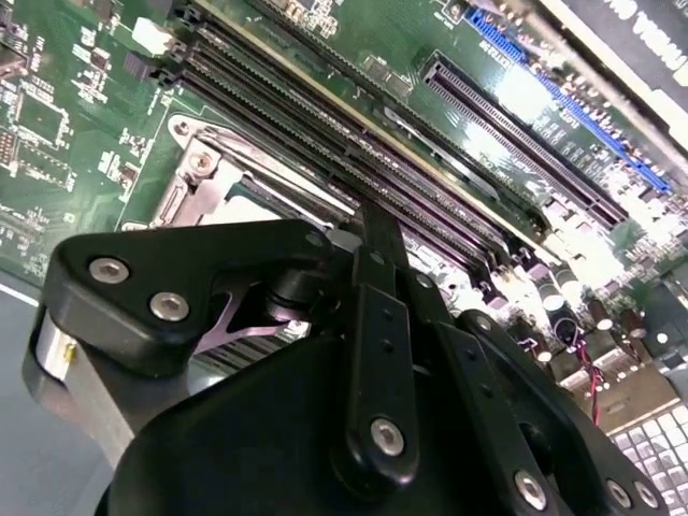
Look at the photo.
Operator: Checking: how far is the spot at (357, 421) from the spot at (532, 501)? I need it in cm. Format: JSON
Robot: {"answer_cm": 2.9}
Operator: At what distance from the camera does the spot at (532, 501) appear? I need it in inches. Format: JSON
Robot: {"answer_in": 2.5}
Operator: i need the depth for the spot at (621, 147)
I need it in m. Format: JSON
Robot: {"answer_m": 0.135}
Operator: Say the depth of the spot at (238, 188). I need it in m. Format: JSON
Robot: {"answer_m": 0.160}
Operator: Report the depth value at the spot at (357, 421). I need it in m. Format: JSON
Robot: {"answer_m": 0.064}
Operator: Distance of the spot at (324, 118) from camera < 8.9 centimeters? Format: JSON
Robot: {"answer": false}
